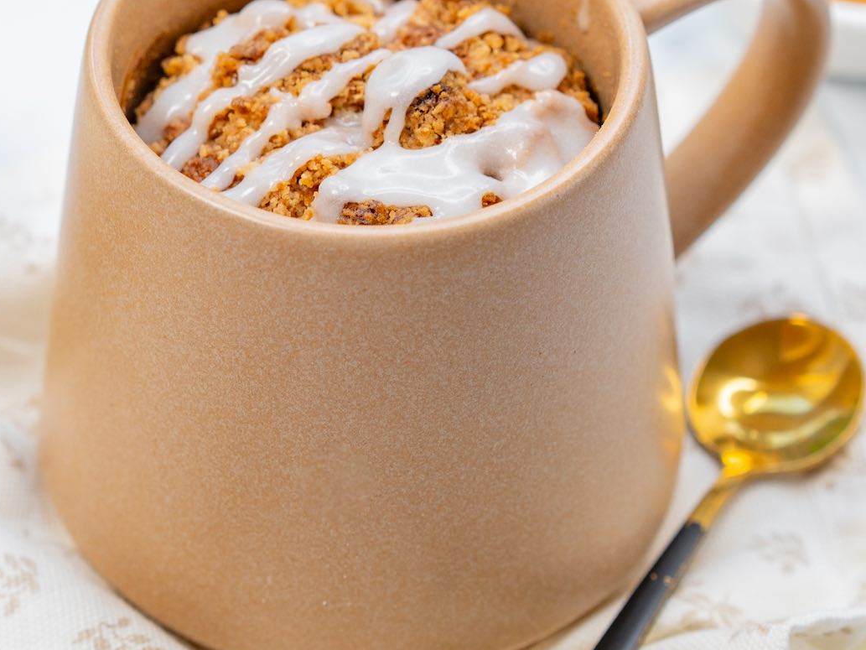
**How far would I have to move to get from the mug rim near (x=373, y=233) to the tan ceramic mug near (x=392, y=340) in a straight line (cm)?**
around 1.7 cm

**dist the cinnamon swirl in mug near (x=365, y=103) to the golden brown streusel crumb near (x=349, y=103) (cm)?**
around 0.5 cm

